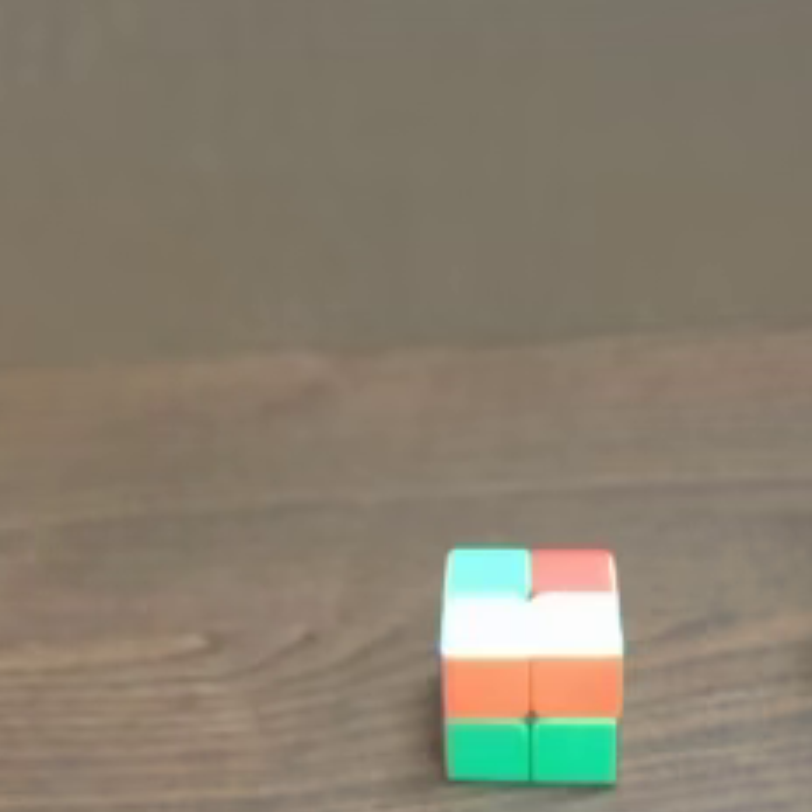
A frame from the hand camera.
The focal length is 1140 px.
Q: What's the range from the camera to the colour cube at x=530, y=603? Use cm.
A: That's 32.2 centimetres.
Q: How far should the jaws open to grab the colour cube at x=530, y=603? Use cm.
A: roughly 4.8 centimetres
